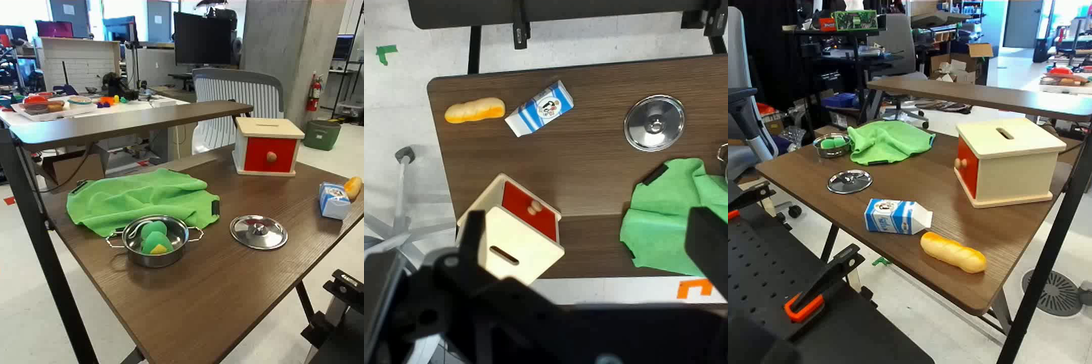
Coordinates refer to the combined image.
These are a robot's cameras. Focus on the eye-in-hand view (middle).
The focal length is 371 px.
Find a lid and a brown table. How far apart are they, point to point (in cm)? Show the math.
Lid: at (654, 123), depth ≈ 61.0 cm
Brown table: at (591, 162), depth ≈ 65.4 cm
Offset across the image ≈ 11.5 cm
Depth offset = 65.4 − 61.0 = 4.4 cm
Straight-line distance = √(offset across the image² + depth offset²) = √(11.5² + 4.4²) = 12.3 cm
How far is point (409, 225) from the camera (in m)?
1.682
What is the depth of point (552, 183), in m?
0.680
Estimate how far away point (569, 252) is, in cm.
76.0
